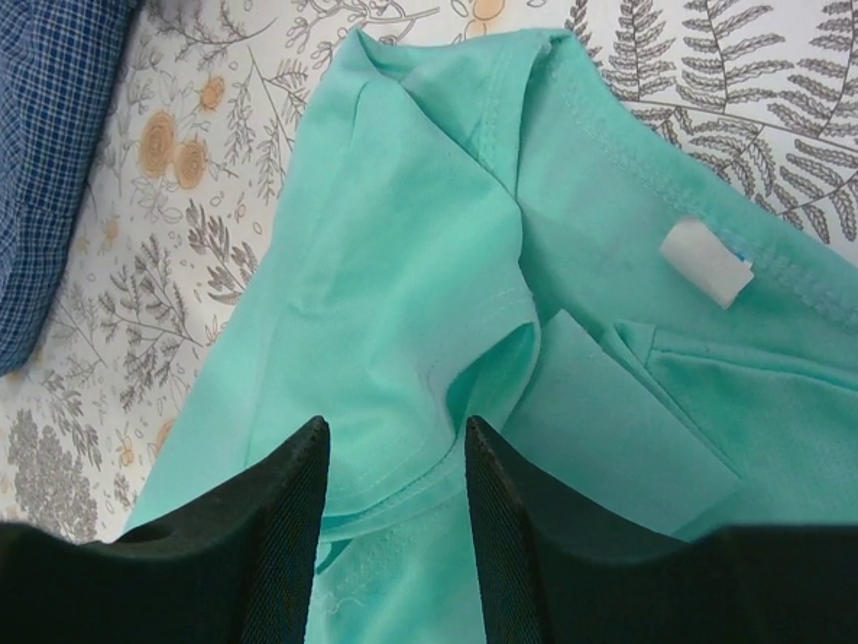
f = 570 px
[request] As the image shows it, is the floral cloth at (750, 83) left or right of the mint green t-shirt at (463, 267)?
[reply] Right.
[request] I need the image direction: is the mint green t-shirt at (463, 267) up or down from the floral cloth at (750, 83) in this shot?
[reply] Down.
